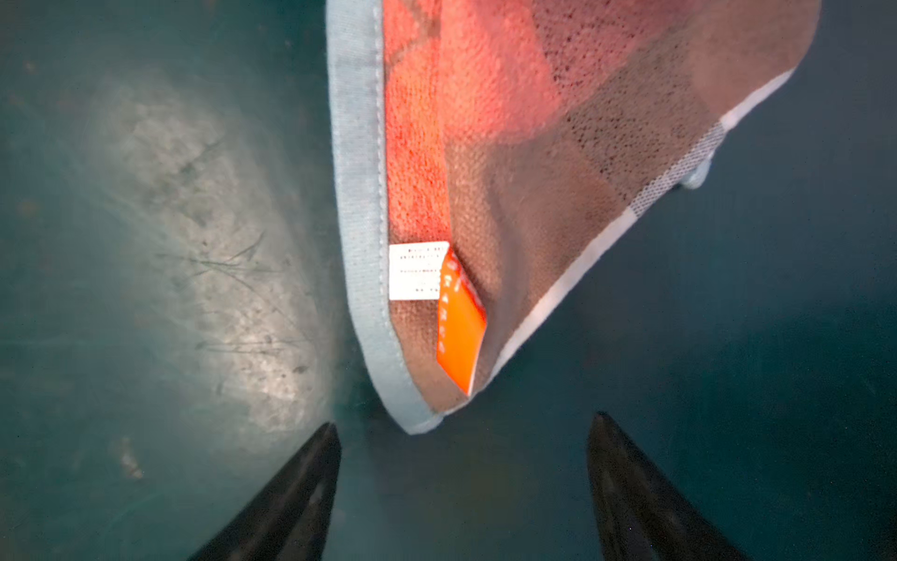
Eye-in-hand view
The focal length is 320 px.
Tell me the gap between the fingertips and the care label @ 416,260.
5.2 centimeters.

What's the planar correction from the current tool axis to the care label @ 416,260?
1.0 centimeters to the left, 4.3 centimeters up.

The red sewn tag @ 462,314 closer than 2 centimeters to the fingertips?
No.

